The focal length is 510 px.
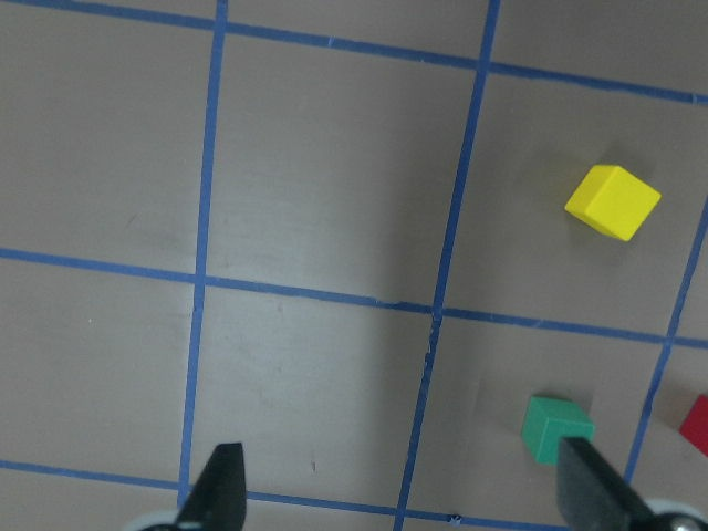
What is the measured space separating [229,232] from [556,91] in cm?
33.6

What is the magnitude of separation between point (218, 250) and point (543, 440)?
1.202 feet

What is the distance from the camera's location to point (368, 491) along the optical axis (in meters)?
0.56

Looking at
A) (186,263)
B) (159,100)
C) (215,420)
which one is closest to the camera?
(159,100)

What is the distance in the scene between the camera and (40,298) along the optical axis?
512 mm

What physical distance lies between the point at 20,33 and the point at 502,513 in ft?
2.23

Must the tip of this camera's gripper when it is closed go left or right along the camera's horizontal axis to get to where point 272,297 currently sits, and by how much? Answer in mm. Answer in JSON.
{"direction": "left", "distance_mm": 97}

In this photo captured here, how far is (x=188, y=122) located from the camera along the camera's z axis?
47.7 cm

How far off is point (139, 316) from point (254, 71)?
0.27 meters

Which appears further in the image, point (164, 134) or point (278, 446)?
point (278, 446)

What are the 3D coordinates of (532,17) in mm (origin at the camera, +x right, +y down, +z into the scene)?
(158, -225, 460)

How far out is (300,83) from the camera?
47.0 centimetres

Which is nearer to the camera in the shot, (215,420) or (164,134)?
(164,134)

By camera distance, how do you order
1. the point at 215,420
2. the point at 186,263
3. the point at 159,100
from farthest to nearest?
the point at 215,420, the point at 186,263, the point at 159,100

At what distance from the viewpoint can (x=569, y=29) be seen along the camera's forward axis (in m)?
0.46

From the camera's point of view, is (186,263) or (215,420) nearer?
(186,263)

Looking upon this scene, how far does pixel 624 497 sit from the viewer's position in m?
0.11

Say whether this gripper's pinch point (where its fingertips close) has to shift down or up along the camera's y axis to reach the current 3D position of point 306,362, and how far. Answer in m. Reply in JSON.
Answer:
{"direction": "down", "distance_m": 0.040}

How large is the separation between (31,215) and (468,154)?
424 mm

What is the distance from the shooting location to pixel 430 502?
0.57m

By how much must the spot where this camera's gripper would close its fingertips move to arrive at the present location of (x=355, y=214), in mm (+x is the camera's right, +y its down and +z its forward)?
(-14, -109, 337)

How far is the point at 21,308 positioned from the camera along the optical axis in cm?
51.4

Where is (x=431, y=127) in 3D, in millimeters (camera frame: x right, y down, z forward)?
(70, -131, 480)

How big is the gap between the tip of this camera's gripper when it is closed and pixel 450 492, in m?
0.46

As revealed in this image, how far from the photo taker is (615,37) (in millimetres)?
463

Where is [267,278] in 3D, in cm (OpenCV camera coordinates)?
(-8.9, 1.1, 51.0)

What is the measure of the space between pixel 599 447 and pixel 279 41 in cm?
52.6
